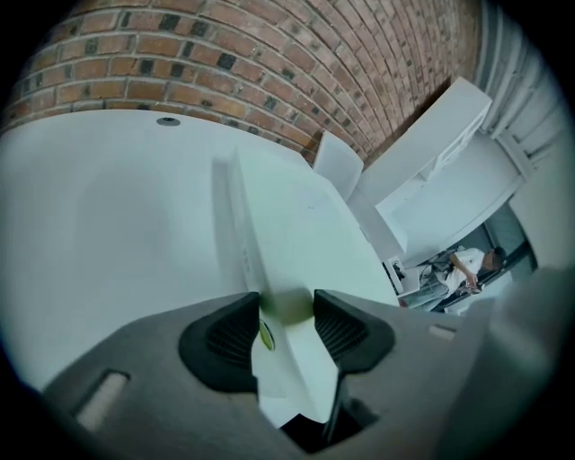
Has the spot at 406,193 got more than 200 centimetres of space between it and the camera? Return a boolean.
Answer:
False
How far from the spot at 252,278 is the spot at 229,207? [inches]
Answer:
Roughly 4.6 inches.
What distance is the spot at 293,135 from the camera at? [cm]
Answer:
Roughly 49.5 centimetres.
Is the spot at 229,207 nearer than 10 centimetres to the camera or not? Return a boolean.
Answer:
False
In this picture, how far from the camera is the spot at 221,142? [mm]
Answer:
Roughly 271 millimetres.
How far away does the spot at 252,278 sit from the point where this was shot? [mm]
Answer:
Roughly 108 millimetres.
